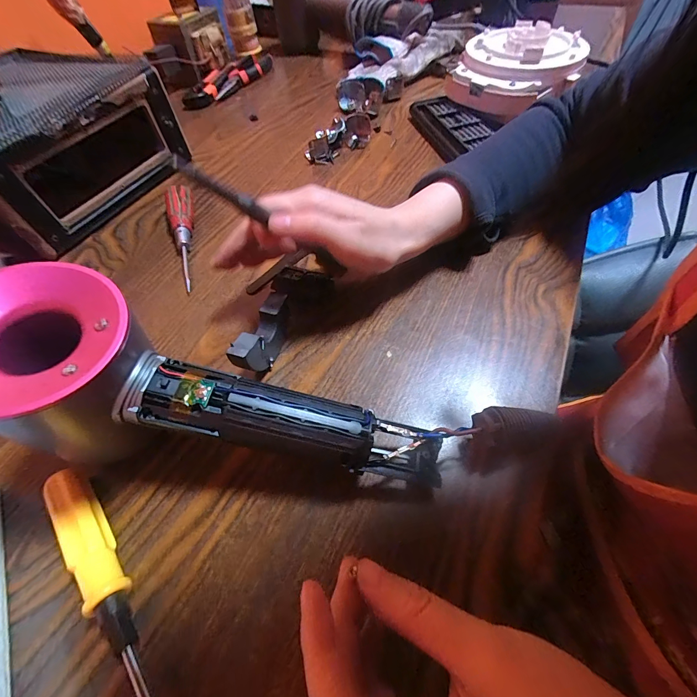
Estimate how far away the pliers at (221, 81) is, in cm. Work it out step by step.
Edges: (183, 106), (269, 54)
Actual span parallel to the image plane ≈ 16.3 cm
Span in pixels = √((269 - 183)² + (106 - 54)²) = 100 px
Focal length ≈ 340 px
Depth = focal length · actual span / span in pixels = 340 · 16.3 / 100 = 55.4 cm
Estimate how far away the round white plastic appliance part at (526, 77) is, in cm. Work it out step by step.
Edges: (455, 102), (578, 31)
Actual span parallel to the image plane ≈ 17.2 cm
Span in pixels = √((578 - 455)² + (102 - 31)²) = 142 px
Depth = focal length · actual span / span in pixels = 340 · 17.2 / 142 = 41.2 cm
